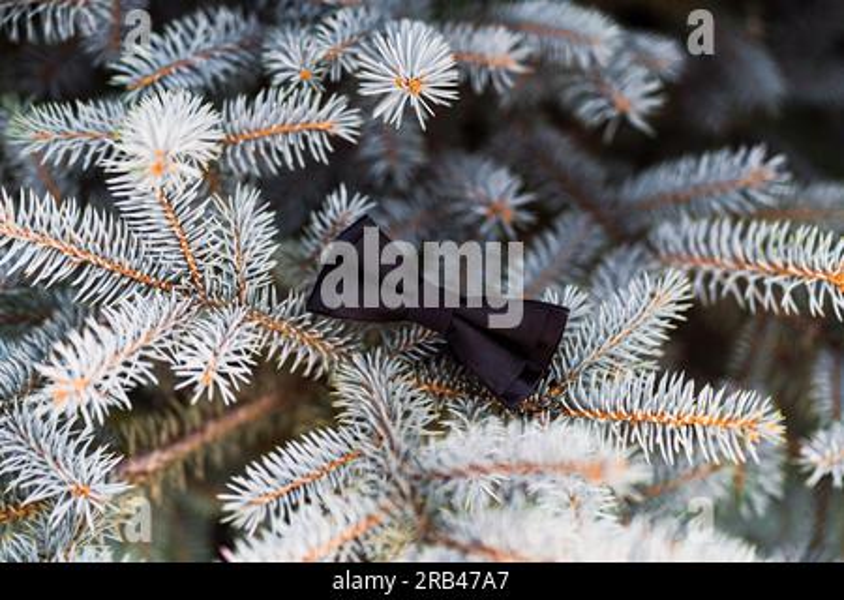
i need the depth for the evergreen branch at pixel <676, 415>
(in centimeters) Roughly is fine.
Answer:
60
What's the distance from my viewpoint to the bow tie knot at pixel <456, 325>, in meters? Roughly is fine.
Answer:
0.62
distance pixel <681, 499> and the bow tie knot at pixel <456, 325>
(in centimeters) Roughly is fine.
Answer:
17
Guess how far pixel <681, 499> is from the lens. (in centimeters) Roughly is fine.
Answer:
70
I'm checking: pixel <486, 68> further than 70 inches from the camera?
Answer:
Nope.
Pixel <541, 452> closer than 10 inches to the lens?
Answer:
Nope.
